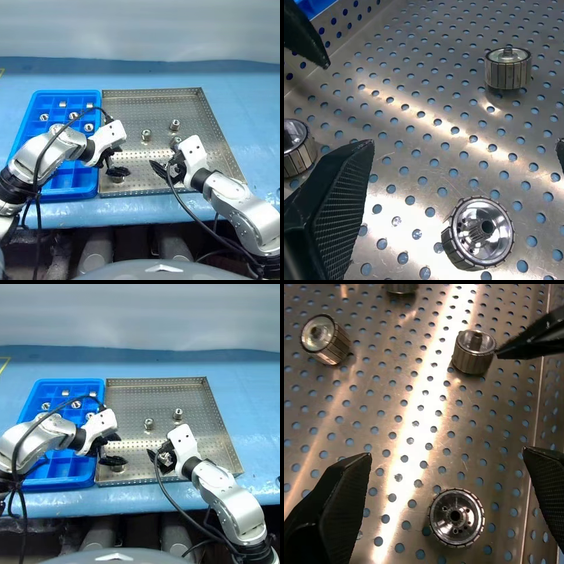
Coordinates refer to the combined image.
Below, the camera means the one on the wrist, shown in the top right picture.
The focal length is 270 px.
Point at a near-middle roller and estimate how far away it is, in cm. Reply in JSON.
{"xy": [479, 232], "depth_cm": 14.7}
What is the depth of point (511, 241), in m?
0.15
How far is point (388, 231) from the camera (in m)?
0.18
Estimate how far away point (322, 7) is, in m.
0.25
